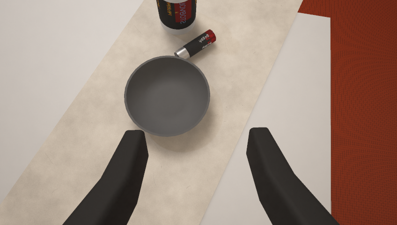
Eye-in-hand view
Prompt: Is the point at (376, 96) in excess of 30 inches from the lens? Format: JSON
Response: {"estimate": true}

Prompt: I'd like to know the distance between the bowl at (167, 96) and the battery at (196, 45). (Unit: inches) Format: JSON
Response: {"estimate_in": 3.6}

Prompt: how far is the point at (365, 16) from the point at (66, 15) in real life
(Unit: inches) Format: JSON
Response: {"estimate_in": 55.1}

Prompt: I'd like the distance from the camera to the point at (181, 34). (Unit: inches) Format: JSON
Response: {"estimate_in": 14.7}

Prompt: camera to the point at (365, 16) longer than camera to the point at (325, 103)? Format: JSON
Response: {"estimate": true}

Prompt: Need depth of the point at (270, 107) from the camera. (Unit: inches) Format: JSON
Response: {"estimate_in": 13.7}

